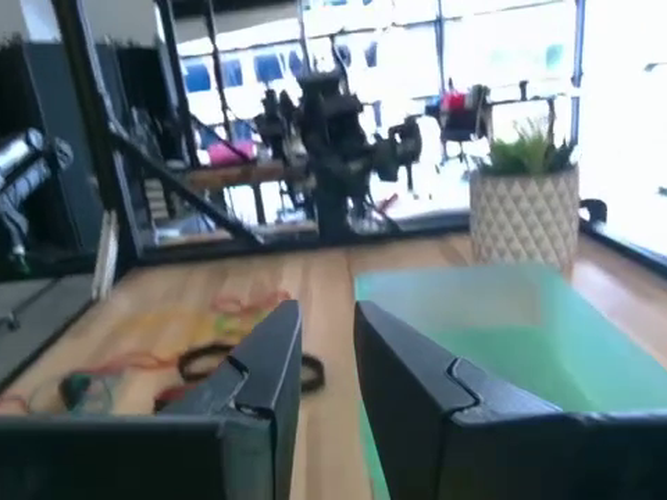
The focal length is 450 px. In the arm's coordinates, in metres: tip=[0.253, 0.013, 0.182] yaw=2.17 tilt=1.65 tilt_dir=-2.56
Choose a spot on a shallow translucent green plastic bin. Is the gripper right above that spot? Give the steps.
Shallow translucent green plastic bin: at (505, 314)
Spot straight below the gripper: below the picture
Error right in the picture ≈ 0.173 m
Error up in the picture ≈ 0.312 m
Picture right, in the arm's axes = (cos(yaw), sin(yaw)) = (cos(2.17), sin(2.17)) = (-0.564, 0.826)
Picture up, in the arm's axes = (-sin(yaw), cos(yaw)) = (-0.826, -0.564)
Move = error right · picture right + error up · picture up = 0.173 · (-0.564, 0.826) + 0.312 · (-0.826, -0.564) = (-0.355, -0.033) m
New position = tip + move = (0.253, 0.013) + (-0.355, -0.033) = (-0.102, -0.020) m
Distance to move = √((-0.355)² + (-0.033)²) = 0.357 m
Lined up (within 0.02 m)? 0.357 ≥ 0.02, so no
